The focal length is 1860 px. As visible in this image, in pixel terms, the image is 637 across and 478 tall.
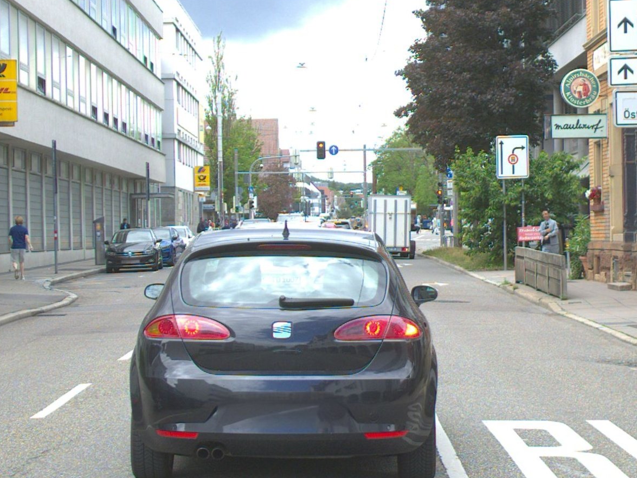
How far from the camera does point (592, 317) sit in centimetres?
2900

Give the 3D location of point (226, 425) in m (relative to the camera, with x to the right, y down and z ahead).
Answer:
(-0.48, 0.96, 9.63)

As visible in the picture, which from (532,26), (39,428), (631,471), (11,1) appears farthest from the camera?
(532,26)

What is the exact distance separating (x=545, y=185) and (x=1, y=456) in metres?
39.7

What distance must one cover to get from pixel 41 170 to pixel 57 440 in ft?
163

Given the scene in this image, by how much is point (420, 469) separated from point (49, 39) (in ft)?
166

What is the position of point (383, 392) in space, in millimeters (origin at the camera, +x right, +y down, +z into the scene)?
(336, 788, 9621)

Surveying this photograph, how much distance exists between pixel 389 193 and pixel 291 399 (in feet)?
206

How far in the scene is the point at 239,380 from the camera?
31.8 ft

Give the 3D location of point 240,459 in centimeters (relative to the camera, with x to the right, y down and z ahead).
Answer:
(-40, 114, 966)

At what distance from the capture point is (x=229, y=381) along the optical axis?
32.0 feet

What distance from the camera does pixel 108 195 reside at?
3144 inches

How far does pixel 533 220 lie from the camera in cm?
5181

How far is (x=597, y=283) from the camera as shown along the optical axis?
3856cm

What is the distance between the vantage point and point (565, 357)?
20858mm

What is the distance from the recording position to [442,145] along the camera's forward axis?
254 feet

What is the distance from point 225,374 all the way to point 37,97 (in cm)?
4707

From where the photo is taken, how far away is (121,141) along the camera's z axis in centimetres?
7606

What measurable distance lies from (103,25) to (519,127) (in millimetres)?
19971

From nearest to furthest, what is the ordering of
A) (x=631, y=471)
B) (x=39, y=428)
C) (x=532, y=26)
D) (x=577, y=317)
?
1. (x=631, y=471)
2. (x=39, y=428)
3. (x=577, y=317)
4. (x=532, y=26)

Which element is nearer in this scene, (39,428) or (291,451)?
(291,451)

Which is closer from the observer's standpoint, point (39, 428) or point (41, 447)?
point (41, 447)

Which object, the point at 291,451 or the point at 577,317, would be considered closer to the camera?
the point at 291,451
